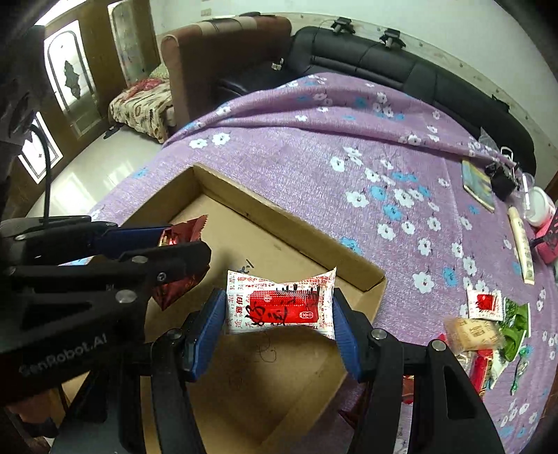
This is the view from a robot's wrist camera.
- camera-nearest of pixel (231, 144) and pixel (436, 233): pixel (436, 233)
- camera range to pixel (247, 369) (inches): 5.3
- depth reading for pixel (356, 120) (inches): 11.1
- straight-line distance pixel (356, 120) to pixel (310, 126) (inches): 3.0
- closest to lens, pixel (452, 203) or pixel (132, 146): pixel (452, 203)
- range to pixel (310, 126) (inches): 10.9
